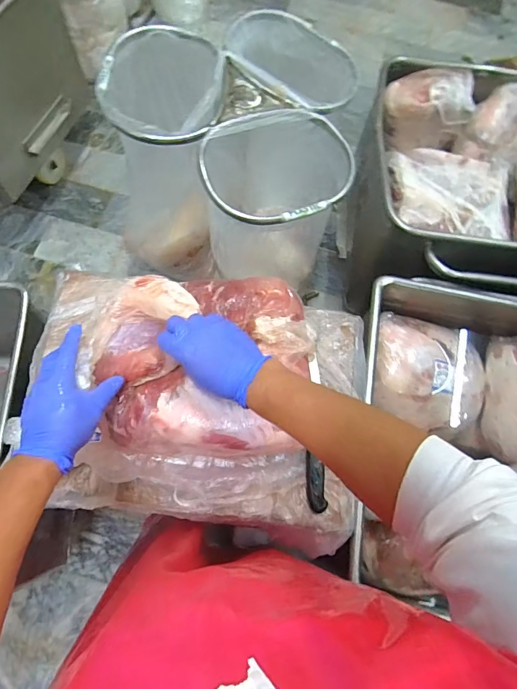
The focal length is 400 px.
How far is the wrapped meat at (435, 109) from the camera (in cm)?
114.6
